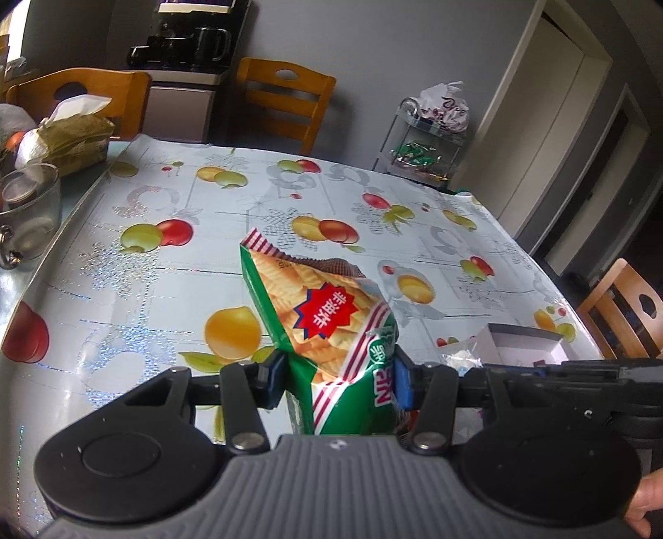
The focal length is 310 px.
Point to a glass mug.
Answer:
(29,207)

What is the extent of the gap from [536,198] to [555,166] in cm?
31.4

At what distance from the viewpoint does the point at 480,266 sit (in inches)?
20.39

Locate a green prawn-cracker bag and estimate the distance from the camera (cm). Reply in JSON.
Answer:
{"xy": [327, 324], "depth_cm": 12.3}

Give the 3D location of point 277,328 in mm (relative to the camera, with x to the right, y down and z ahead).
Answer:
(-25, 22, 127)

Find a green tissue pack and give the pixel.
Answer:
(75,137)

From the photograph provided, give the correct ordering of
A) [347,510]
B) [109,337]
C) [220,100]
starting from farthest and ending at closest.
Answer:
[220,100], [109,337], [347,510]

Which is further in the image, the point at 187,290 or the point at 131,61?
the point at 131,61

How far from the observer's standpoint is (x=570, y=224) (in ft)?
8.782

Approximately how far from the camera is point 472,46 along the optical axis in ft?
3.772

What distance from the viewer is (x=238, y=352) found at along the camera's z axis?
9.94 inches

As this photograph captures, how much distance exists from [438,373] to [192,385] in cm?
8.1

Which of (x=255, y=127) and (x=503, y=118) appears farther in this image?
(x=503, y=118)

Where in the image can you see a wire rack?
(431,141)

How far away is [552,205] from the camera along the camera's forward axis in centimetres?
209.7

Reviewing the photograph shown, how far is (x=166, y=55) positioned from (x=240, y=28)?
338mm

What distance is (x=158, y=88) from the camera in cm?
77.6

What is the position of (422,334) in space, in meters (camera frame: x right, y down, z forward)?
(0.100, 0.068, 0.343)

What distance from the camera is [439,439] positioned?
5.9cm

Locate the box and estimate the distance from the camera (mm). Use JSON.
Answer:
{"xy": [522, 340], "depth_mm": 369}

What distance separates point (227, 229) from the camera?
0.369 meters

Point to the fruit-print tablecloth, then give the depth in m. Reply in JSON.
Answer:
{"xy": [166, 270], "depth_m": 0.288}

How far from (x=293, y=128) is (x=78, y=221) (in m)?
1.156
